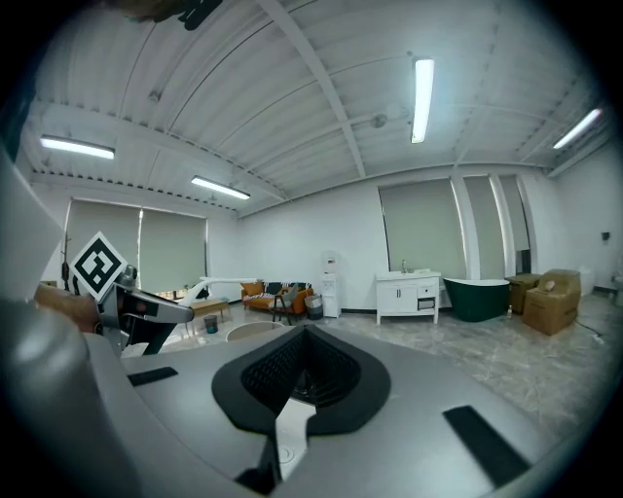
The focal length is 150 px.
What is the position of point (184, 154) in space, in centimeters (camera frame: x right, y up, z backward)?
(-164.5, 133.0, -138.1)

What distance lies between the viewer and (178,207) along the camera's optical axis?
269.3cm

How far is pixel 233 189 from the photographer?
2309 mm

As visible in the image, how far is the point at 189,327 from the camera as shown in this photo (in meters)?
2.116

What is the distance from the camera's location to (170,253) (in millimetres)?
2630

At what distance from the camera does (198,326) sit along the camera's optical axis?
2216 mm

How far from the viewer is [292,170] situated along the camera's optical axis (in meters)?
2.491

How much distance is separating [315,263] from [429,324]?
236.5 cm

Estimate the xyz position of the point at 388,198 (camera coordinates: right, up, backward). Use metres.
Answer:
(1.583, 1.081, -2.575)

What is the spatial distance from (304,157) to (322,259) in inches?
73.45

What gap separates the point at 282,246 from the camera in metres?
3.550

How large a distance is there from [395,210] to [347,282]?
170.4 centimetres

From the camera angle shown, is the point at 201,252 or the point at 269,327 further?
the point at 201,252

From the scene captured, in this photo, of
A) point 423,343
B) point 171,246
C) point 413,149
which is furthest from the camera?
point 171,246

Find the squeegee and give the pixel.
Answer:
(222,282)

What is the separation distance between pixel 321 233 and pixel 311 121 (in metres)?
2.076

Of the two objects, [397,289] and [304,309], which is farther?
[304,309]

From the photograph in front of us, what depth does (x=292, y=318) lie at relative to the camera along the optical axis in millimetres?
2706
